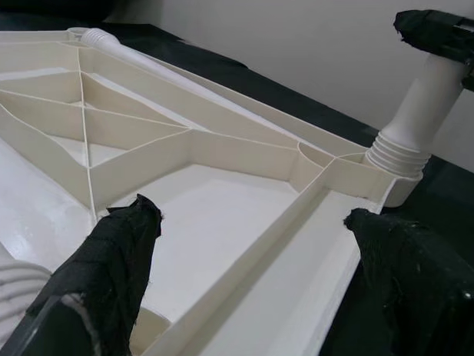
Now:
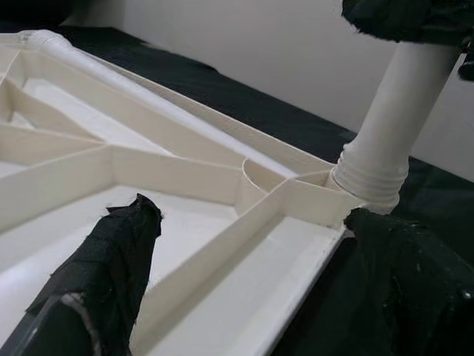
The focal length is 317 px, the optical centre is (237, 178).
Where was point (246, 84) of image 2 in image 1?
[275, 81]
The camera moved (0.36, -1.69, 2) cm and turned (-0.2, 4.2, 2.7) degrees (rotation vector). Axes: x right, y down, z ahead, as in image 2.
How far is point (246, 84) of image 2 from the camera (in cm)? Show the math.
Match in image 1: (275, 81)
Lens distortion: small
With the camera's turn undone = (275, 81) rotated by (0.2, -4.2, -2.7) degrees = (247, 79)
Disparity in y = 79 - 84 = -5 px, too small to triangulate
Depth: about 63.5 cm
